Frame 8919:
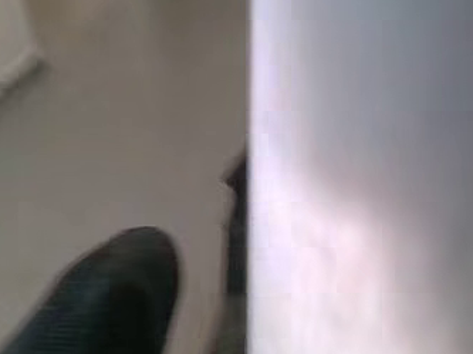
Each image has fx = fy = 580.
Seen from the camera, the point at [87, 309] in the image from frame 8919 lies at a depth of 7.5 cm.
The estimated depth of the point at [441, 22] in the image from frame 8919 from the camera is 4.3 cm.
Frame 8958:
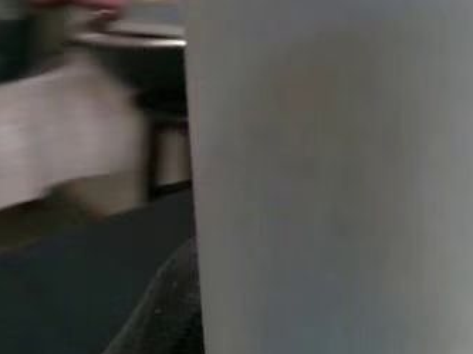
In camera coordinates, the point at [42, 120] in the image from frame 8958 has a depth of 102.2 cm.
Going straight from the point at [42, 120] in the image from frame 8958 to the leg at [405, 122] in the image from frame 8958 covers 103.4 cm.
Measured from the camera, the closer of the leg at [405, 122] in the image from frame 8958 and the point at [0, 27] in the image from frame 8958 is the leg at [405, 122] in the image from frame 8958.
